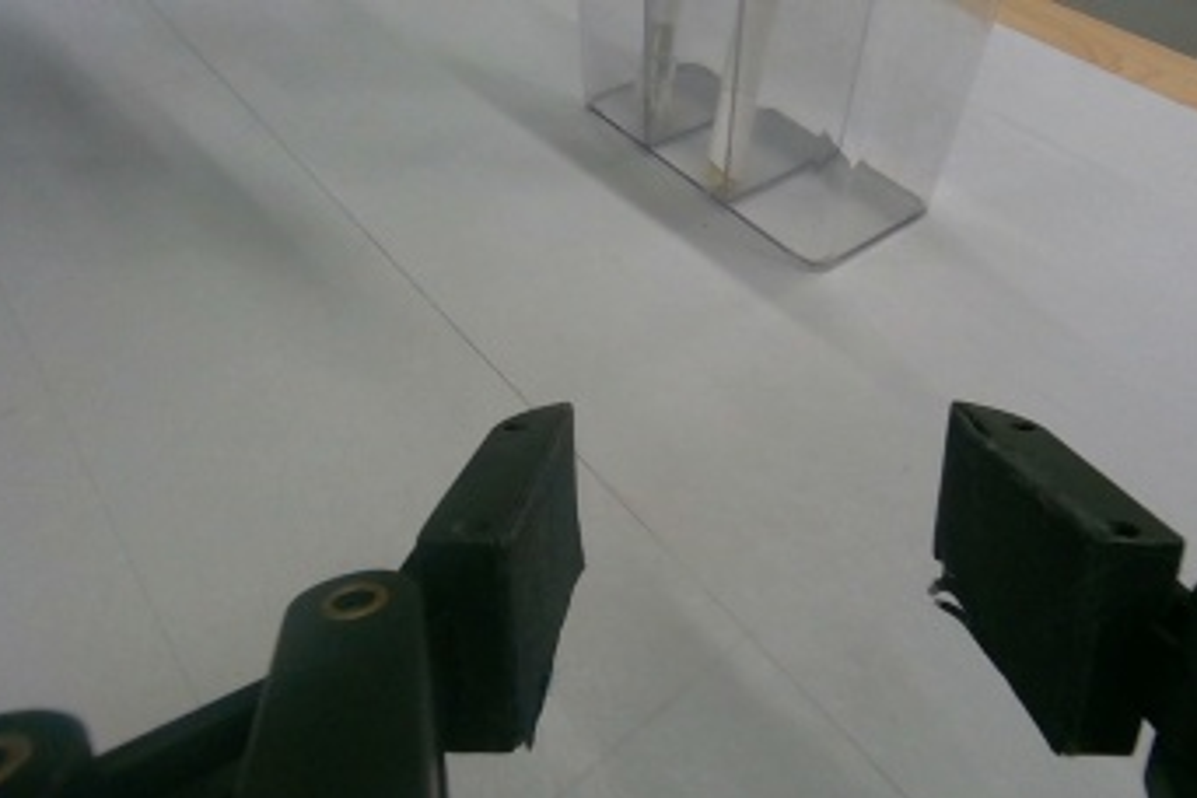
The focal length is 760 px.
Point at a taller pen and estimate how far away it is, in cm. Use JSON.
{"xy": [736, 110], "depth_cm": 22.2}
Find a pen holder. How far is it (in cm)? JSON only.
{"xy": [792, 96], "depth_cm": 20.3}
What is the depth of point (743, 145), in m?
0.230
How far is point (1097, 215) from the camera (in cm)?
26.3
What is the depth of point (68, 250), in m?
0.227
